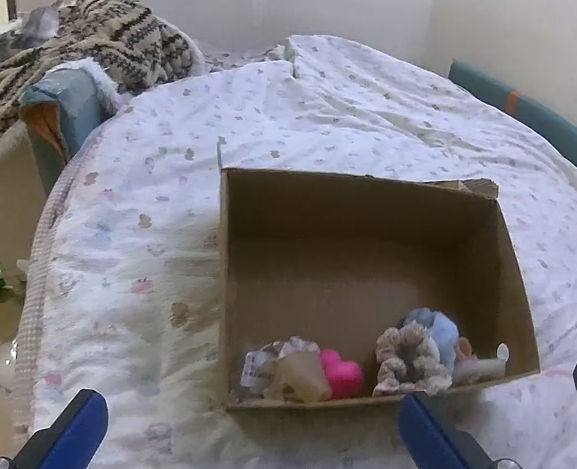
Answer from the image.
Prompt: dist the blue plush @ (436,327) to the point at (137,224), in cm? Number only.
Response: 36.6

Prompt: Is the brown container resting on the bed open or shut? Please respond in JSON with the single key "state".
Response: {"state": "open"}

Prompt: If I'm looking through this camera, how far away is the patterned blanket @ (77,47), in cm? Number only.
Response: 52.5

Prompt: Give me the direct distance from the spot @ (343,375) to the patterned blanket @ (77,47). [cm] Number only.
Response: 71.9

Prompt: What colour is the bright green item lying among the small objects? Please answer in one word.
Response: Pink

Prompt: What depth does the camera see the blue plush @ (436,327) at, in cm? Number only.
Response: 28.1

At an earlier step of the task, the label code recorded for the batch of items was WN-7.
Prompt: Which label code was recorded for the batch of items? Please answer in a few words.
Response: The code was WN-7.

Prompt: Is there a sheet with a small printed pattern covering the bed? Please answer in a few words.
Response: Yes, there is.

